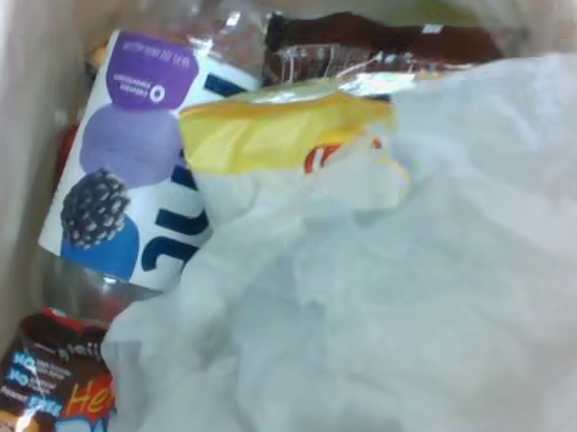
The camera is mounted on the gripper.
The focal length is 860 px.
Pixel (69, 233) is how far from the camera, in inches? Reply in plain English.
From where the picture was taken, pixel (69, 233) is about 14.5 in away.
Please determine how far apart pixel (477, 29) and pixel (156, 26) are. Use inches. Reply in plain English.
As the crow flies, pixel (477, 29) to pixel (156, 26) is 5.9 in.
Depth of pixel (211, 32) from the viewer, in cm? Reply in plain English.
Looking through the camera, pixel (211, 32) is about 40.3 cm away.
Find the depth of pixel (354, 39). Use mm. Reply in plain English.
Pixel (354, 39) appears at a camera distance of 404 mm.
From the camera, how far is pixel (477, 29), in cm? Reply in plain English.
From where the picture was taken, pixel (477, 29) is about 40.9 cm away.
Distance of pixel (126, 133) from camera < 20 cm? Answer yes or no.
No.
